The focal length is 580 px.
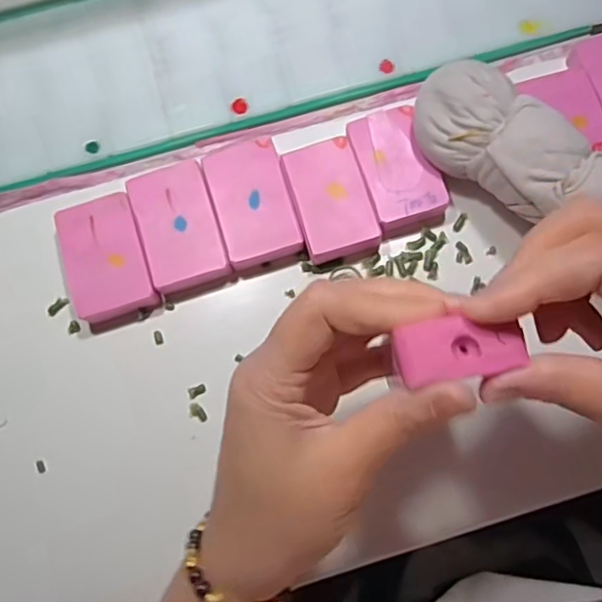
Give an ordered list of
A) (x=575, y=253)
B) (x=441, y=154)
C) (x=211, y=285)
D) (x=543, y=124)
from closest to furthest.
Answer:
1. (x=575, y=253)
2. (x=543, y=124)
3. (x=441, y=154)
4. (x=211, y=285)

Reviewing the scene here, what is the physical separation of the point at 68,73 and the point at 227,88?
10.2cm

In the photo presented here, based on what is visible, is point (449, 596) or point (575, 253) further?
point (449, 596)

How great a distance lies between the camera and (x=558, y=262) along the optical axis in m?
0.181

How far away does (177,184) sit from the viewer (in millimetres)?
341

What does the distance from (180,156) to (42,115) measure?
89mm

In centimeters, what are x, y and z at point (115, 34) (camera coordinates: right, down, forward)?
(-11.9, -17.3, 37.2)

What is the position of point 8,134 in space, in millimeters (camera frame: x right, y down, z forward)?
(-181, -105, 366)

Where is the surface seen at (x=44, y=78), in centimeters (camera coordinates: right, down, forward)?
(-16.2, -14.2, 37.0)

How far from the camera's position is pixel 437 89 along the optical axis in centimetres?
31.2

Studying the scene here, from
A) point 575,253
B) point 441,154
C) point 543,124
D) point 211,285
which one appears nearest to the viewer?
point 575,253

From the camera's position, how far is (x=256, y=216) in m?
0.334

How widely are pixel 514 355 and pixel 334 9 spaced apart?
0.275 metres

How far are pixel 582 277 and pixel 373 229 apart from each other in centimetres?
16.2

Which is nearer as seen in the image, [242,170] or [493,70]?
[493,70]

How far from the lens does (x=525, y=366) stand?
195 mm

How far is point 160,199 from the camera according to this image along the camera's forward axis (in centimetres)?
34.0

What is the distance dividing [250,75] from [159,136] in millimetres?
69

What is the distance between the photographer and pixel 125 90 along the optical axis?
36.5 centimetres

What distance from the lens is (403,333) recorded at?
200 millimetres

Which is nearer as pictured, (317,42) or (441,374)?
(441,374)

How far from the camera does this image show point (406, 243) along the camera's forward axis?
1.124 feet
